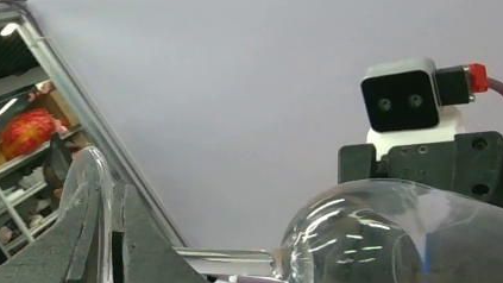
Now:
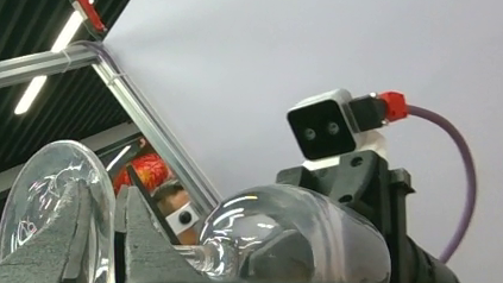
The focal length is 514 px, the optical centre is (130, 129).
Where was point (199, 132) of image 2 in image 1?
[121, 102]
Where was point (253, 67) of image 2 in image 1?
[182, 44]
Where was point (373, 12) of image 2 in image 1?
[300, 6]
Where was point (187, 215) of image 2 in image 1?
hidden
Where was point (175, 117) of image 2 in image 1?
[98, 85]
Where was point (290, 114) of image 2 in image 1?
moved
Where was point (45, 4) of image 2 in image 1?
out of view
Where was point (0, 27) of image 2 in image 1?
out of view
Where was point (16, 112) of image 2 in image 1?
out of view
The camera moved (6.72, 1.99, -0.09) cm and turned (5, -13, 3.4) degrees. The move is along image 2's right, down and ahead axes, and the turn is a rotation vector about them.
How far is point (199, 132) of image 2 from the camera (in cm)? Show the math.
In image 1: (121, 102)
Lens distortion: small
Without the rotation = (121, 102) rotated by (-5, 13, -3.4) degrees = (239, 144)
Parallax in x = 239 - 199 = 40 px
Pixels from centre = 239 - 130 = 109 px
Depth = (focal length * move right - pixels from centre * move ahead) / parallax = (514 * 6.72 - 109 * (-0.09)) / 40 = (3454.08 - (-9.81)) / 40 = 3463.89 / 40 = 86.6 cm
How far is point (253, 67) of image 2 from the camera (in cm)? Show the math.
In image 1: (182, 44)
Lens distortion: small
Without the rotation = (182, 44) rotated by (-5, 13, -3.4) degrees = (299, 80)
Parallax in x = 299 - 253 = 46 px
Pixels from centre = 299 - 130 = 169 px
Depth = (focal length * move right - pixels from centre * move ahead) / parallax = (514 * 6.72 - 169 * (-0.09)) / 46 = (3454.08 - (-15.21)) / 46 = 3469.29 / 46 = 75.4 cm
